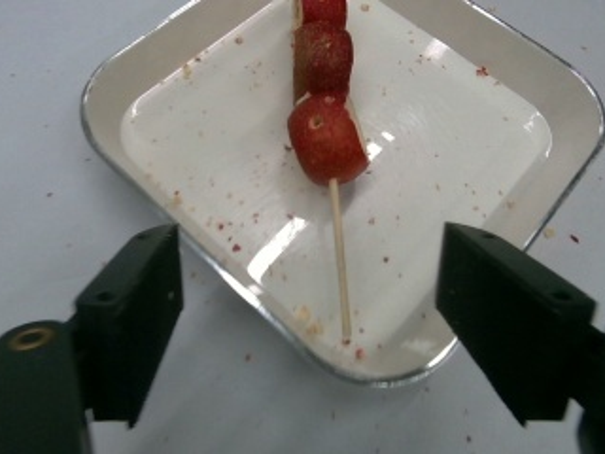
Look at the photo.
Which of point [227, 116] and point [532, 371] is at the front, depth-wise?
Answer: point [532, 371]
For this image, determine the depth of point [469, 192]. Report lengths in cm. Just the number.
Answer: 15.8
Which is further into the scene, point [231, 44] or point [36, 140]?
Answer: point [231, 44]
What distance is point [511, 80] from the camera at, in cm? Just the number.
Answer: 17.8
